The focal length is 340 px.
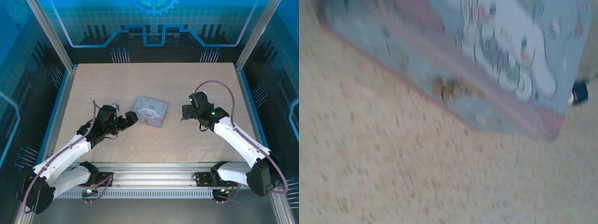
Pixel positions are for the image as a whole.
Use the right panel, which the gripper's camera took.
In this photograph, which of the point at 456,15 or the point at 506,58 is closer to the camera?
the point at 456,15

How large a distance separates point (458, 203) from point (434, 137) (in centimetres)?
6.3

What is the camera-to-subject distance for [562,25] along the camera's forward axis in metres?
0.25

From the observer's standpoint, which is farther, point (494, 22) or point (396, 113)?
point (396, 113)

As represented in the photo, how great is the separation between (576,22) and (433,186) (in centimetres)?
17.1

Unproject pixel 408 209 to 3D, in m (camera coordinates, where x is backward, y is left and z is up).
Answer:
(-0.255, 0.030, -0.072)

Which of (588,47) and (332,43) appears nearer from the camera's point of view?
(332,43)

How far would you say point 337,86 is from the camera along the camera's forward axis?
0.709 feet

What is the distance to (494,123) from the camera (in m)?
0.25

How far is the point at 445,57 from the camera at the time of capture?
0.581 ft

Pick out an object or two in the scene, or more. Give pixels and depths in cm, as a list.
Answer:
- padlock [579, 92]: 39.6 cm

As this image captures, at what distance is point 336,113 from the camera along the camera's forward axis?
8.53 inches

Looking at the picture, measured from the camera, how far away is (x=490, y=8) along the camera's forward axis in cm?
19.8

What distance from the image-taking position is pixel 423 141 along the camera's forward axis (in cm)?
26.2

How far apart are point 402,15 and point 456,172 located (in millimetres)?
161

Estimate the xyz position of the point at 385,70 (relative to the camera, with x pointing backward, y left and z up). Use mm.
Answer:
(-238, 44, 29)

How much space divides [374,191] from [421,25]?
0.411 ft

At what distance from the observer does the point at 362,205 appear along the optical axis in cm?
23.0
